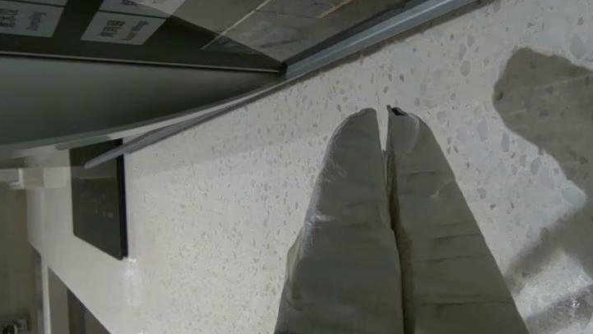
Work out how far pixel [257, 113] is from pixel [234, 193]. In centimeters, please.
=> My estimate is 5.1 centimeters.
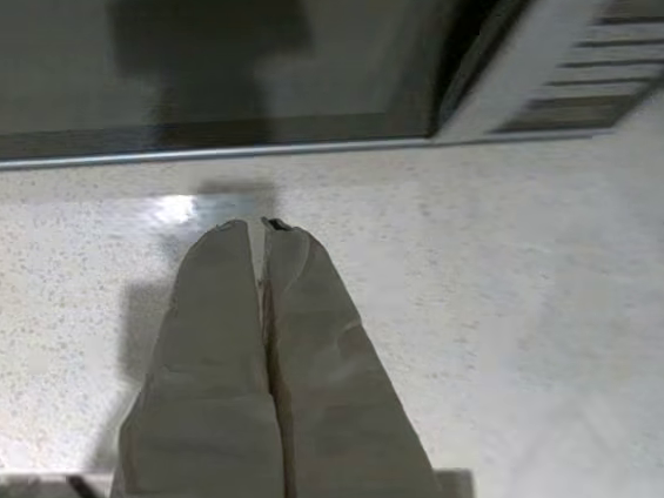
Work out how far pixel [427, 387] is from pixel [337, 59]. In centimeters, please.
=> My estimate is 21.2 centimeters.
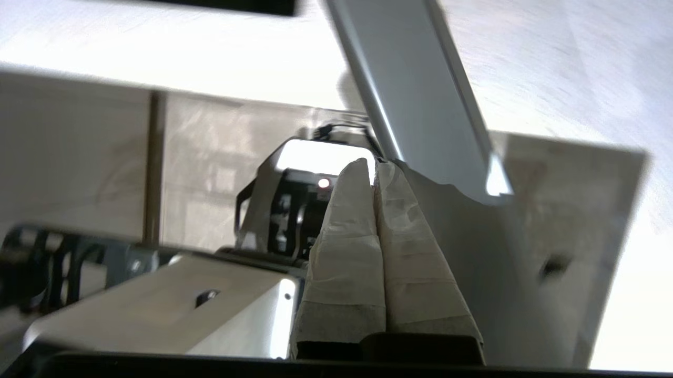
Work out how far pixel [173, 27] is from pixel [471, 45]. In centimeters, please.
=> My estimate is 35.7 centimeters.
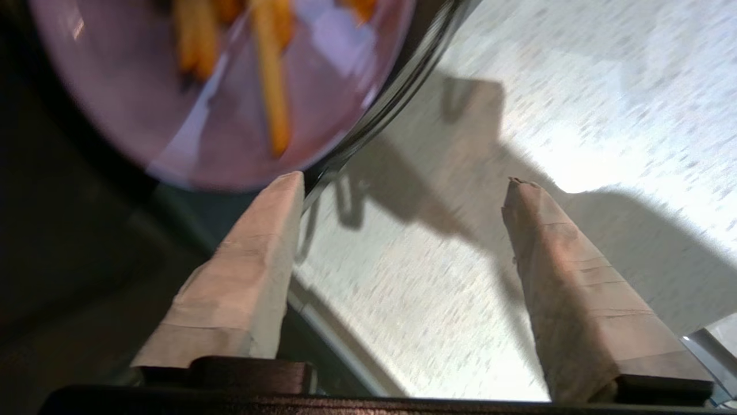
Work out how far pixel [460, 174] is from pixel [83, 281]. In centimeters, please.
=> My estimate is 25.1 centimeters.
